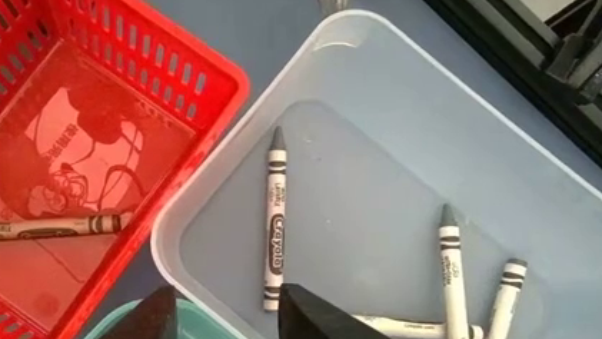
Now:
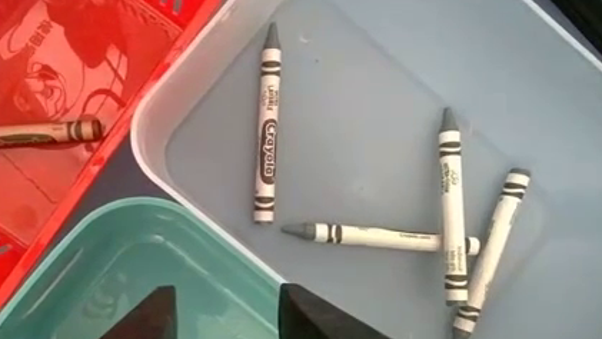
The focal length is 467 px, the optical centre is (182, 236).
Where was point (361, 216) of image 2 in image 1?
[366, 306]
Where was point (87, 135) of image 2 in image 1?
[107, 228]
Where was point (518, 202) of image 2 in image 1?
[517, 291]
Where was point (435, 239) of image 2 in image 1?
[439, 329]
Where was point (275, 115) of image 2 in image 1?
[282, 210]
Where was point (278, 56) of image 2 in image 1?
[283, 156]
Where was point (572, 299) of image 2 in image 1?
out of view
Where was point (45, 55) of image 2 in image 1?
[69, 154]
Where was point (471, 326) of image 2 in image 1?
out of view
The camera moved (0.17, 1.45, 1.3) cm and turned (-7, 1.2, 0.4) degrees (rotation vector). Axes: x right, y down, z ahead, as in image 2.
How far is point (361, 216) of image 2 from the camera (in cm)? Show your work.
In image 1: (366, 306)
Lens distortion: small
Without the rotation = (366, 306) rotated by (7, -1.2, -0.4) degrees = (353, 247)
Disparity in y = 247 - 216 = 31 px
Pixels from centre = 247 - 236 = 11 px
Depth = (focal length × move down - pixels from centre × move ahead) / disparity = (467 × 1.45 - 11 × 1.3) / 31 = (677.15 - 14.3) / 31 = 662.85 / 31 = 21.4 cm
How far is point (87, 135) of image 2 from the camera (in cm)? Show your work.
In image 1: (107, 228)
Lens distortion: small
Without the rotation = (107, 228) rotated by (7, -1.2, -0.4) degrees = (96, 171)
Disparity in y = 171 - 135 = 36 px
Pixels from centre = 171 - 236 = -65 px
Depth = (focal length × move down - pixels from centre × move ahead) / disparity = (467 × 1.45 - (-65) × 1.3) / 36 = (677.15 - (-84.5)) / 36 = 761.65 / 36 = 21.2 cm
